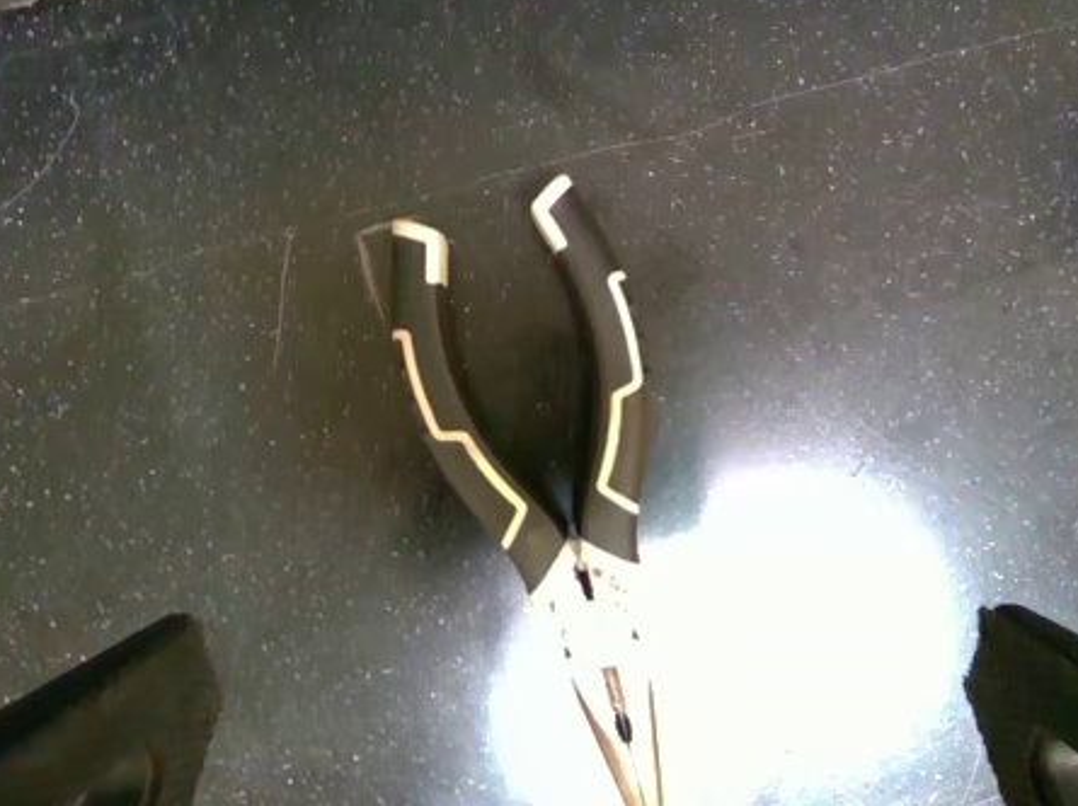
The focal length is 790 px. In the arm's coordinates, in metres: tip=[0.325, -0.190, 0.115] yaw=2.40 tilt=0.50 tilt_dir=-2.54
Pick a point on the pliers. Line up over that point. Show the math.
Pliers: at (614, 448)
Spot straight below the gripper: (552, 531)
Offset right in the picture ≈ 0.014 m
Offset up in the picture ≈ 0.020 m
Picture right, in the arm's axes = (cos(yaw), sin(yaw)) = (cos(2.40), sin(2.40)) = (-0.737, 0.675)
Picture up, in the arm's axes = (-sin(yaw), cos(yaw)) = (-0.675, -0.737)
Move = offset right × picture right + offset up × picture up = 0.014 × (-0.737, 0.675) + 0.020 × (-0.675, -0.737) = (-0.024, -0.005) m
Target = tip + move = (0.325, -0.190) + (-0.024, -0.005) = (0.301, -0.195) m
Length of the move = √((-0.024)² + (-0.005)²) = 0.025 m
Lined up before the move (within 0.02 m)? 0.025 ≥ 0.02, so no
